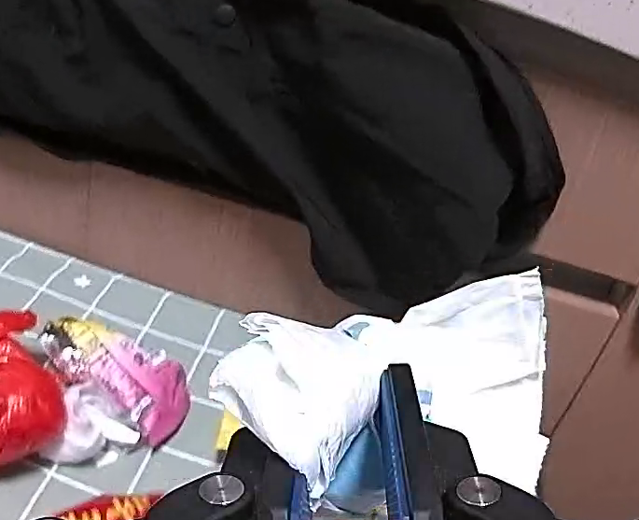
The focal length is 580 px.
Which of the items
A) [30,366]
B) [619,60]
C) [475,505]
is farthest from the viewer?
[619,60]

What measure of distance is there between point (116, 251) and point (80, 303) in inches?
2.33

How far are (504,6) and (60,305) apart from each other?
1.243 feet

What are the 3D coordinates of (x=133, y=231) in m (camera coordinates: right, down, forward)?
(-0.151, -0.022, 0.449)

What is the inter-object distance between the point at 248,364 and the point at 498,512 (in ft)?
0.161

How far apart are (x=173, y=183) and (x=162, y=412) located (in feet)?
0.580

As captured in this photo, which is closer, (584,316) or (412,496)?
(412,496)

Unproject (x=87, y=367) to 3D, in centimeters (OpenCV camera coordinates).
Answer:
(-14.1, 6.6, 32.5)

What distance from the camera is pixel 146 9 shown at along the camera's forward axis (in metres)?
0.344

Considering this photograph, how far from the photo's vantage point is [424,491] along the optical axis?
80mm

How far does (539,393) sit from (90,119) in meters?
0.346

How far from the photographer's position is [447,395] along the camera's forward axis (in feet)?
0.538

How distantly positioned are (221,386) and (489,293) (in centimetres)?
10.0

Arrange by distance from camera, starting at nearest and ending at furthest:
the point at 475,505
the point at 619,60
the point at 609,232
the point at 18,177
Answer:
the point at 475,505 < the point at 619,60 < the point at 609,232 < the point at 18,177

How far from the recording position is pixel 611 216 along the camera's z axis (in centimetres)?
37.2

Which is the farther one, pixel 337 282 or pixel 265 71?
pixel 337 282

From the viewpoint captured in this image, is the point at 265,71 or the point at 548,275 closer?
the point at 265,71

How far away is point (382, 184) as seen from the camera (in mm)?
364

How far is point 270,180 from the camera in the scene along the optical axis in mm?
379

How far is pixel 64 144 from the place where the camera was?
415 mm

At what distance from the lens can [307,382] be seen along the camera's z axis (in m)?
0.101

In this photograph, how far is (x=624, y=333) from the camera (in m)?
0.411

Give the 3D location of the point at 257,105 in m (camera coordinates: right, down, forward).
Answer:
(-0.041, -0.101, 0.369)
